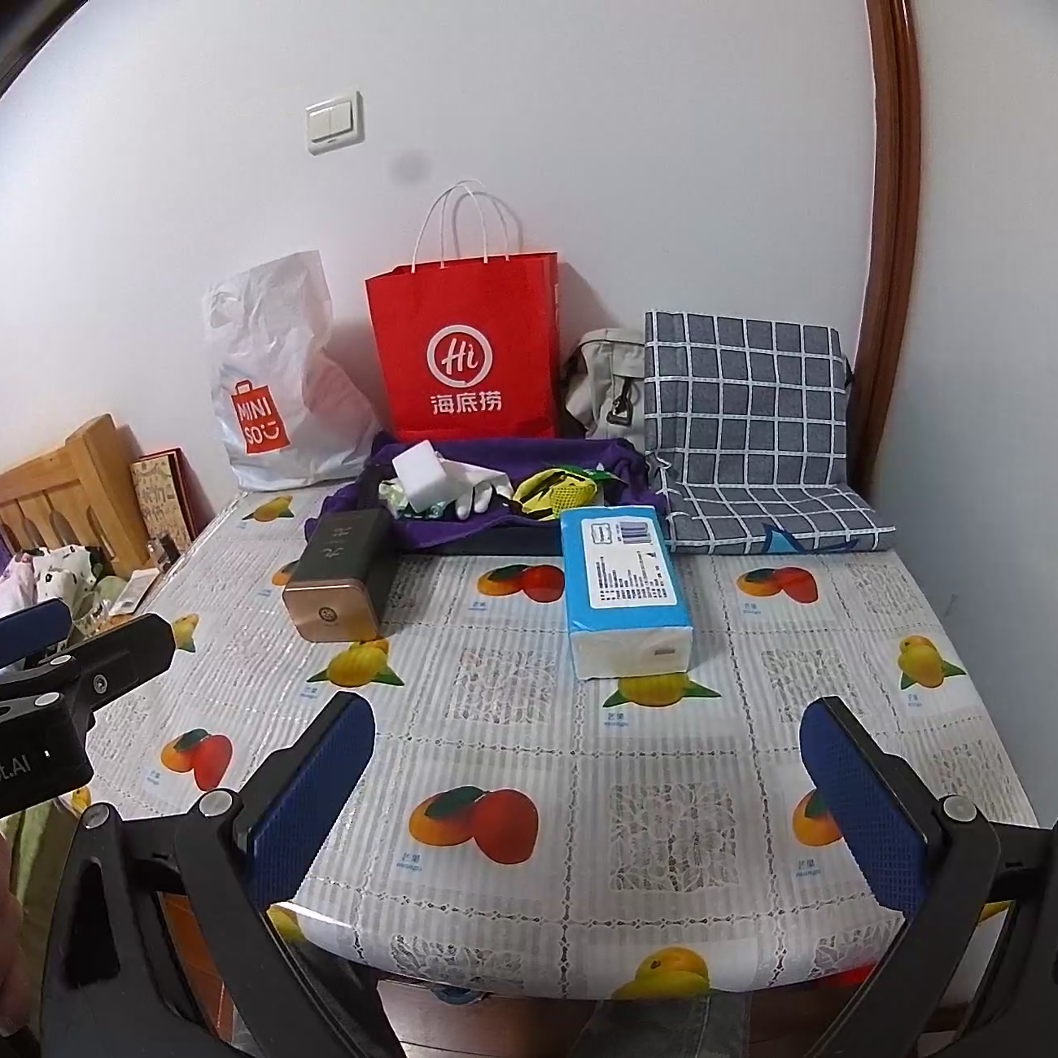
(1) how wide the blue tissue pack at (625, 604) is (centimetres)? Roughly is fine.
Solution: Probably around 9 cm.
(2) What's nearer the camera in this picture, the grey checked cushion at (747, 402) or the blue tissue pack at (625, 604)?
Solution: The blue tissue pack is closest.
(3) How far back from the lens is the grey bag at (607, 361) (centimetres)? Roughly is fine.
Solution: Around 62 cm.
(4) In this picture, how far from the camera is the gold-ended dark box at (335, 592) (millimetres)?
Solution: Roughly 377 mm.
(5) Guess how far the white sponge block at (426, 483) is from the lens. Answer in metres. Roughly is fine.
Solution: The depth is 0.51 m.
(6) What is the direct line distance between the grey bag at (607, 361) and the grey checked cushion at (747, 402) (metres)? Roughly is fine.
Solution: Best guess: 0.19 m.
